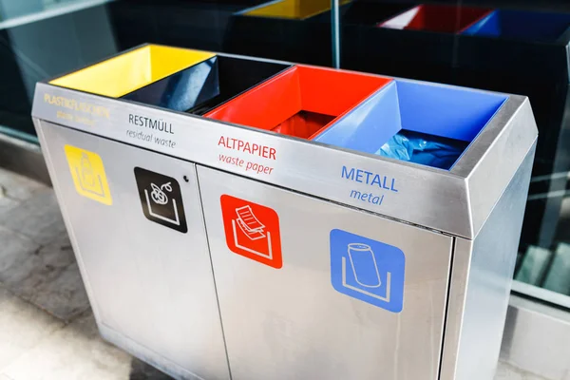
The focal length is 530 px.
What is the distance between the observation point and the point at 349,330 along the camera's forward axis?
1.09 metres

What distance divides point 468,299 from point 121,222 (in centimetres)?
90

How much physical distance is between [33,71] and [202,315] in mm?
2264

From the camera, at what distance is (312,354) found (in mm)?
1201

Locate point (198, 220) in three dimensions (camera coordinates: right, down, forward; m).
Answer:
(-0.20, 0.07, 1.22)

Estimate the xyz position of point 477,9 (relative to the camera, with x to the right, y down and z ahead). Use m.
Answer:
(0.54, -0.50, 1.48)

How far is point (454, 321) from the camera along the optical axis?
94cm

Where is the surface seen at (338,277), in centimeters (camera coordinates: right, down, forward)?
(11, 17, 104)

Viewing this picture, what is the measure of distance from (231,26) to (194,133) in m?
0.95

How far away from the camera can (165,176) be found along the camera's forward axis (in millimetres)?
1209

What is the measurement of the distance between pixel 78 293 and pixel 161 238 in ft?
3.07

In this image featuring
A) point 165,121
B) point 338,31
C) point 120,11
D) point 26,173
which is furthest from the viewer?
point 26,173

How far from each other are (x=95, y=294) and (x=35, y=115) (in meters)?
0.61

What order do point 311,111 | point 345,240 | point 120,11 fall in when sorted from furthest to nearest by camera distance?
1. point 120,11
2. point 311,111
3. point 345,240

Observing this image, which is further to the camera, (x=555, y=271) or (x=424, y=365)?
(x=555, y=271)

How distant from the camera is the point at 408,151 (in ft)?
4.18

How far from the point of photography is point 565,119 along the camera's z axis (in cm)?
150

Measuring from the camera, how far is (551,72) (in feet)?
4.55

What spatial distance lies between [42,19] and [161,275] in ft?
6.60

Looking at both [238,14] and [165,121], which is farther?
[238,14]

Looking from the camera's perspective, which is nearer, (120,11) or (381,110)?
(381,110)

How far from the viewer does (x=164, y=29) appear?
2182mm

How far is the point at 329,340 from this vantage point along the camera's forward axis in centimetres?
114
